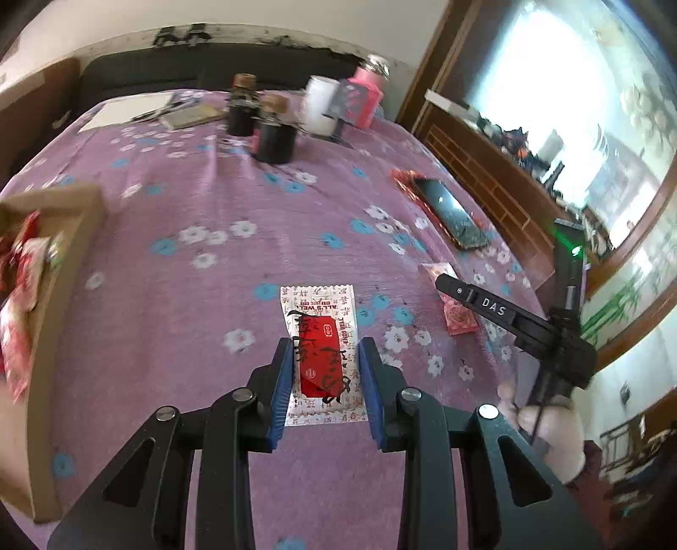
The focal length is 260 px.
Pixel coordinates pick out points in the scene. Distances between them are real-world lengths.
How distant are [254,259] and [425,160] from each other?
44.5cm

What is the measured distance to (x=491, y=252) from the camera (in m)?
0.356

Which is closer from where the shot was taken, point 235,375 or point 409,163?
point 235,375

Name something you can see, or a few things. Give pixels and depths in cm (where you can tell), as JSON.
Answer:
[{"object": "purple flowered tablecloth", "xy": [203, 271], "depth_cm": 19.7}, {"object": "pink packet", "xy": [455, 311], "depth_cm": 24.9}, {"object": "white cup", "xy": [322, 104], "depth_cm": 37.5}, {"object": "cardboard box", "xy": [55, 271]}]

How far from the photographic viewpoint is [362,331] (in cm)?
20.7

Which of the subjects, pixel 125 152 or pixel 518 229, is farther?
pixel 518 229

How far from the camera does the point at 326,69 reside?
1123 millimetres

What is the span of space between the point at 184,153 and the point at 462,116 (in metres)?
1.272

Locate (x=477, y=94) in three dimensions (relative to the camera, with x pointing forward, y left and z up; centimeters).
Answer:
(104.1, -87.1, 105.9)

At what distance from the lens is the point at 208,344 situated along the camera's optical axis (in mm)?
163

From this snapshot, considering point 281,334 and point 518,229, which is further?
point 518,229

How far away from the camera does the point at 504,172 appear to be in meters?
0.770

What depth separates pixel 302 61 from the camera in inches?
41.79

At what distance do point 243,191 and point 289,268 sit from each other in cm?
11.5

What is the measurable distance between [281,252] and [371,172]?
0.225 meters

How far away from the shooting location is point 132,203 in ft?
0.697

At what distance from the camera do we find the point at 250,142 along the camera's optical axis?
34.4cm

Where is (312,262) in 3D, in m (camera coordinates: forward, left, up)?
(0.237, 0.013, 0.013)
